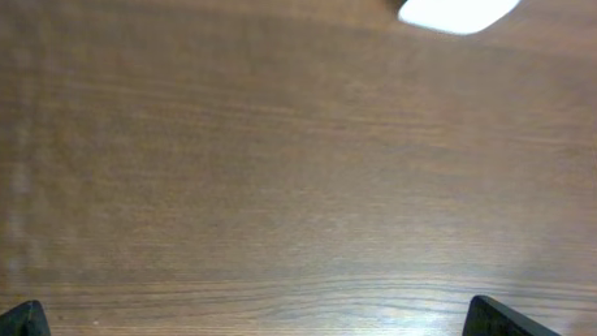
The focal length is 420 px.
Prompt: How far is the point at (95,28) located from the point at (409,129), in mm?
Response: Just about 301 mm.

Prompt: What is the distance between the camera and the point at (121,18), in mm?
Response: Roughly 352 mm.

Prompt: Along the viewing direction, how far away is the point at (321,219), in mm?
Response: About 397 mm from the camera.

